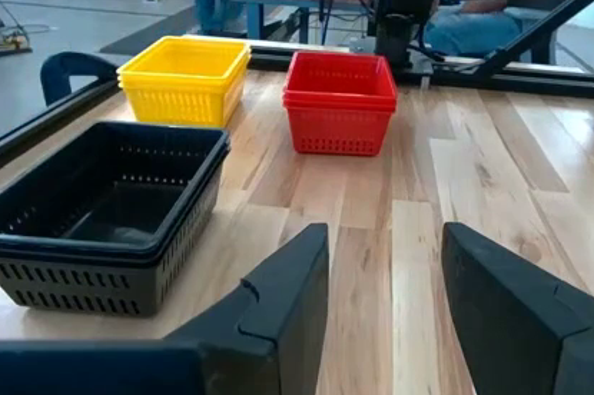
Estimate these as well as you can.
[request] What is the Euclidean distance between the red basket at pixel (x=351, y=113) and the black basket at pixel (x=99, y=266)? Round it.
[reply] around 27 cm
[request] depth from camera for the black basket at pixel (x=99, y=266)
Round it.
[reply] around 24 cm
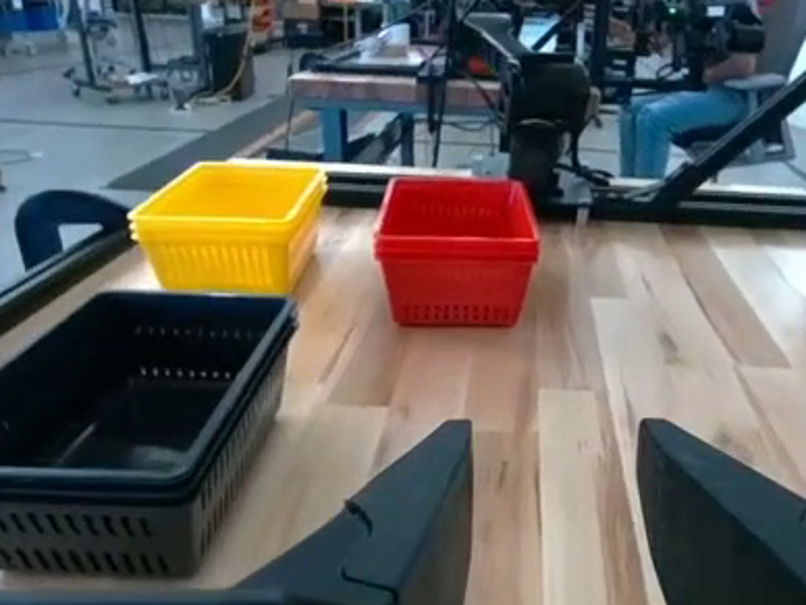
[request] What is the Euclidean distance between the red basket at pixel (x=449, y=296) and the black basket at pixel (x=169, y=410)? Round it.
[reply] around 19 cm
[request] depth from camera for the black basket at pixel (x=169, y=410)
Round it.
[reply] around 37 cm
